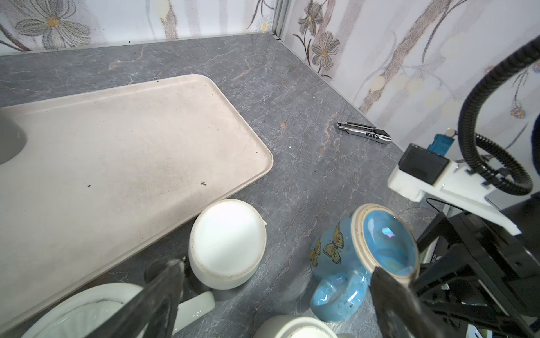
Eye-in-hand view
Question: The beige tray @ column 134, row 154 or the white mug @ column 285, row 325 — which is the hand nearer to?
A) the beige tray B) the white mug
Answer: B

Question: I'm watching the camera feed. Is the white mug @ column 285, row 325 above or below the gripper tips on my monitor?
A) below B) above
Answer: A

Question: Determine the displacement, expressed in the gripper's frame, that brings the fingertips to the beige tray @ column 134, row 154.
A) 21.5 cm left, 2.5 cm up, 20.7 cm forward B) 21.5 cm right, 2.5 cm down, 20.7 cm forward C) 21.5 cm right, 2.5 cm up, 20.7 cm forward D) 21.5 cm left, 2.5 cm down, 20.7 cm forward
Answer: D

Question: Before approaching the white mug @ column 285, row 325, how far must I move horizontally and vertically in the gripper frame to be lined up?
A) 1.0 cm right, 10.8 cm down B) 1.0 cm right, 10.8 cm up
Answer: A

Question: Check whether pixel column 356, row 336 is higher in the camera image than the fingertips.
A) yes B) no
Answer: B

